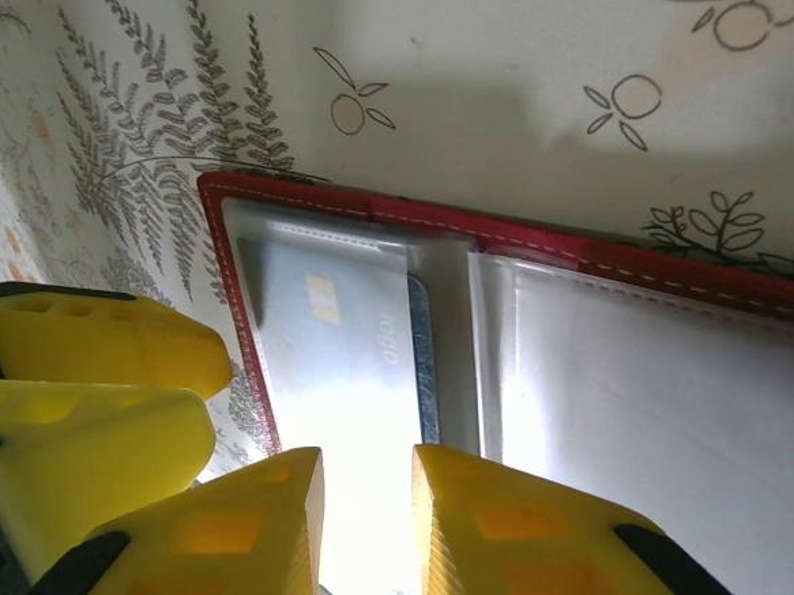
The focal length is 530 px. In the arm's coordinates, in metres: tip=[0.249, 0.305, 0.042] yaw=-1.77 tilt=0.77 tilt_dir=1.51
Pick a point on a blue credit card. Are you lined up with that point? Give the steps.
Blue credit card: pixel (338, 336)
Where the gripper would land if it went straight down: (446, 399)
Error right in the picture ~ -0.029 m
Error up in the picture ~ 0.003 m
Picture right, in the arm's axes = (cos(yaw), sin(yaw)) = (cos(-1.77), sin(-1.77)) = (-0.198, -0.980)
Picture up, in the arm's axes = (-sin(yaw), cos(yaw)) = (0.980, -0.198)
Move = error right * picture right + error up * picture up = -0.029 * (-0.198, -0.980) + 0.003 * (0.980, -0.198) = (0.009, 0.028) m
Target = tip + move = (0.249, 0.305) + (0.009, 0.028) = (0.258, 0.333) m
Distance to move = sqrt(0.009**2 + 0.028**2) = 0.029 m
Lined up (within 0.02 m)? 0.029 >= 0.02, so no
